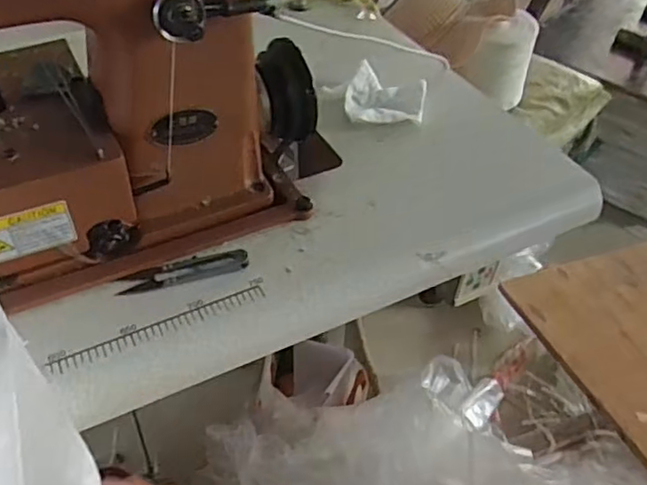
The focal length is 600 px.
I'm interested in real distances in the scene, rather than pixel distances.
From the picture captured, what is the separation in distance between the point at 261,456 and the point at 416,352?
0.547 metres

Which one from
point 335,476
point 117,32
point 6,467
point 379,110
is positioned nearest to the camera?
point 6,467

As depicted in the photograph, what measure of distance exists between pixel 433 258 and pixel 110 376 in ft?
0.887

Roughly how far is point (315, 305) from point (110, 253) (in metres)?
0.169

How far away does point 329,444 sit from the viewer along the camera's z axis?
823 mm

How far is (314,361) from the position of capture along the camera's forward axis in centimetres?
99.4

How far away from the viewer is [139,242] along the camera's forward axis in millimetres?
477

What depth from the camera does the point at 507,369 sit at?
1285 mm

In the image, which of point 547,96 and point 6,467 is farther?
point 547,96

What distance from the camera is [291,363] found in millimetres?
1051

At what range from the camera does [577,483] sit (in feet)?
2.470

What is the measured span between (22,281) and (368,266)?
26.9 centimetres

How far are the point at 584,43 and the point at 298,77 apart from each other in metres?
1.467

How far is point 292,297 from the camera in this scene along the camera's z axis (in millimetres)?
461

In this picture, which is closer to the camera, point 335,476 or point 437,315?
point 335,476

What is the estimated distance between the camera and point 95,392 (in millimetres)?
405

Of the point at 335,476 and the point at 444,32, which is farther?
the point at 444,32

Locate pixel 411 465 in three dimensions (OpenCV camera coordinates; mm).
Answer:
(113, 289, 783)

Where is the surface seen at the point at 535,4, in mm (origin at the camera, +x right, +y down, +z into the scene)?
(845, -950, 2439)

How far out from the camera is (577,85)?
1256 millimetres

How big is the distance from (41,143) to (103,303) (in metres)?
0.125

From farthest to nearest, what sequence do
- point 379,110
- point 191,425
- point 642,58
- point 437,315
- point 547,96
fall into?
1. point 642,58
2. point 437,315
3. point 547,96
4. point 191,425
5. point 379,110

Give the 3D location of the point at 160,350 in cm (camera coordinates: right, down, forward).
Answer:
(-11.7, 7.8, 42.5)
